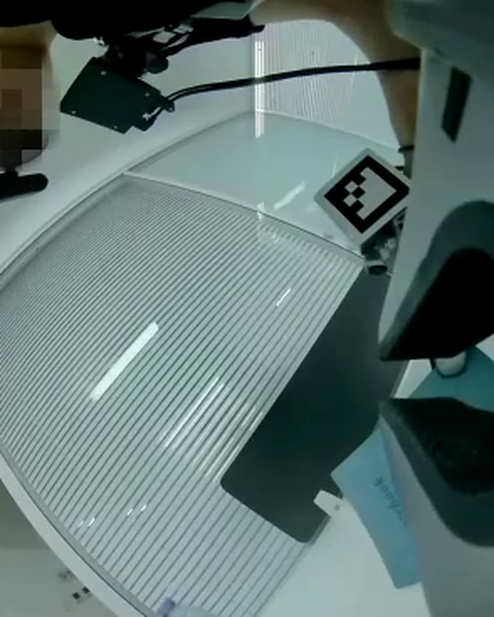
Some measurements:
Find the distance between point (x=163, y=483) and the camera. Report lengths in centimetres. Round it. Roughly 49 centimetres
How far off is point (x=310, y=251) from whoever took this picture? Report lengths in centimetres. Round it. Roughly 92 centimetres
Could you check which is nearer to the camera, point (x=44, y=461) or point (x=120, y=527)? Point (x=120, y=527)
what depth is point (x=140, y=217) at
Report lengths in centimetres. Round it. Roughly 111 centimetres
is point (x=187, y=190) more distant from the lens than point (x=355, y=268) Yes
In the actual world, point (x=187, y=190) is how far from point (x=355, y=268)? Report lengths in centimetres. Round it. Roughly 84 centimetres
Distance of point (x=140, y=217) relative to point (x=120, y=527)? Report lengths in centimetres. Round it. Roughly 115 centimetres
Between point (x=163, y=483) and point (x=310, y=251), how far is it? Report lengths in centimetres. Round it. Roughly 86 centimetres
